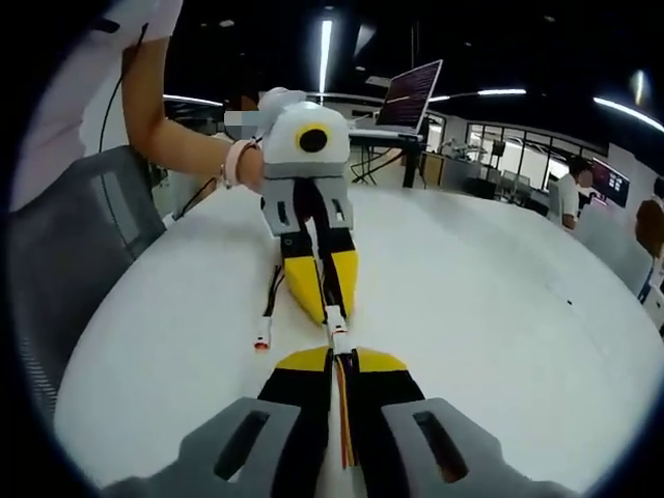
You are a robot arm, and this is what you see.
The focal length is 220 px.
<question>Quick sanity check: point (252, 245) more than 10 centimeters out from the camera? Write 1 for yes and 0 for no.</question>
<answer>1</answer>
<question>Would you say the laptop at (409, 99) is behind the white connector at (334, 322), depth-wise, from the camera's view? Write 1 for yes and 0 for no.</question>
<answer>1</answer>
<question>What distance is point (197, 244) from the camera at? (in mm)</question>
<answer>about 246 millimeters</answer>
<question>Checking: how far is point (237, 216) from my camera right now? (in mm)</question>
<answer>about 331 millimeters</answer>
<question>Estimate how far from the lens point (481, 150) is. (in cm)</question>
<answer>about 402.8 centimeters</answer>
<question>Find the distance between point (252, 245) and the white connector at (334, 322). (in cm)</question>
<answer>about 15.6 centimeters</answer>
